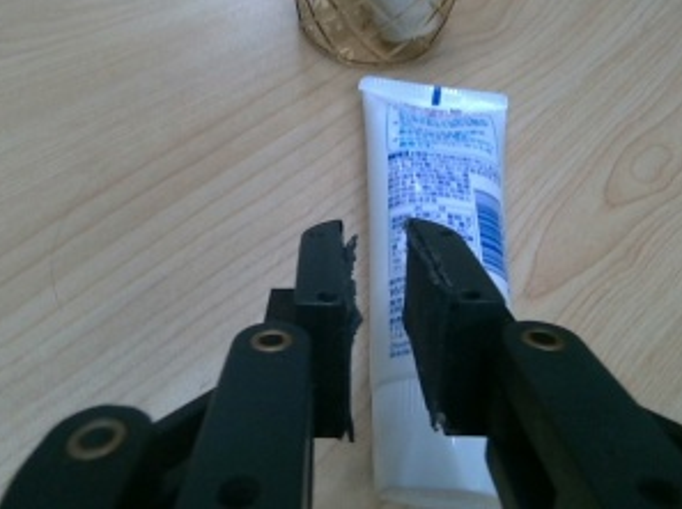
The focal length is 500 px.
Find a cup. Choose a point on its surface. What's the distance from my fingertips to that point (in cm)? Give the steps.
Where the fingertips would meet: pixel (366, 267), depth: about 11.4 cm
Cup: pixel (373, 1), depth: about 19.7 cm
Ahead = object depth - fingertip depth = 19.7 - 11.4 = 8.3 cm
Right of the fingertips: about 1.0 cm
Down from the fingertips: about -10.0 cm
Total distance = sqrt(ahead^2 + right^2 + down^2) = sqrt(8.3^2 + 1.0^2 + (-10.0)^2) = 13.0 cm
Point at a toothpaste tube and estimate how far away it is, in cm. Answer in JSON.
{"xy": [432, 124], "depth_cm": 19.1}
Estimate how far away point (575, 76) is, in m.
0.228
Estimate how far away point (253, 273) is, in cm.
17.4
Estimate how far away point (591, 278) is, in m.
0.179
